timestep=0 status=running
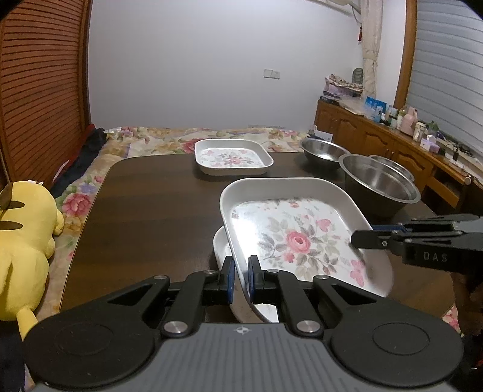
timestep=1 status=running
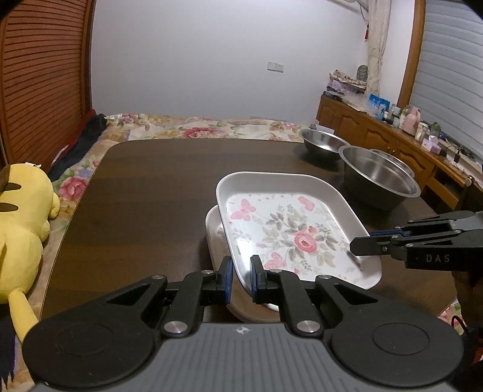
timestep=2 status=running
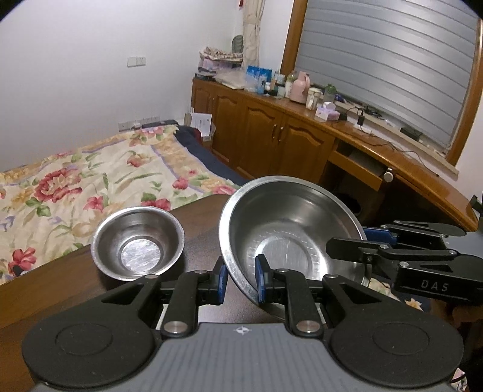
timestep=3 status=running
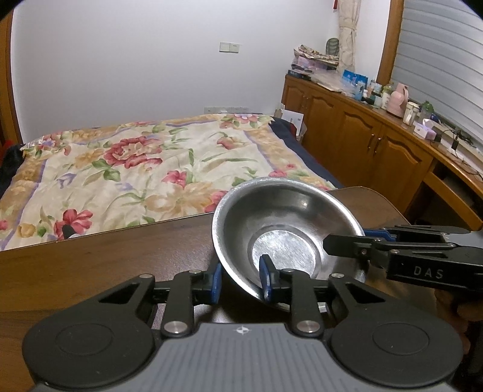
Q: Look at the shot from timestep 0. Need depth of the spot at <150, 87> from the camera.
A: 1.74 m.
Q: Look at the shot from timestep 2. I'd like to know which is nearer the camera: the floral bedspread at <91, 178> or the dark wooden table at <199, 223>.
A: The dark wooden table.
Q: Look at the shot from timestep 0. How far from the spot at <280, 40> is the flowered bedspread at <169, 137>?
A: 1.55 m.
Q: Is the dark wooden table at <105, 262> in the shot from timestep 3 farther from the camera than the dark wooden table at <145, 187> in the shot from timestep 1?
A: No.
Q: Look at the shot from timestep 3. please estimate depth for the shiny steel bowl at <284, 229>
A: 0.21 m.
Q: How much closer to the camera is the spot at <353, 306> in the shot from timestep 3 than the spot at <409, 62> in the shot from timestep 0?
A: 1.23 m.
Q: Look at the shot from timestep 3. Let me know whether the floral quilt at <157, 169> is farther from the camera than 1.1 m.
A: No.
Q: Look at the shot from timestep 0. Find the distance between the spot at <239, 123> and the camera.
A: 2.20 m.
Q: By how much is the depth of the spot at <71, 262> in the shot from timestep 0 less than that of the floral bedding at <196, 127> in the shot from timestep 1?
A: 1.07 m.
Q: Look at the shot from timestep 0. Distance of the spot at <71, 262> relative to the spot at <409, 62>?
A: 2.47 m.
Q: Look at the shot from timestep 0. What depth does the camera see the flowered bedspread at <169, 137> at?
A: 1.28 m.
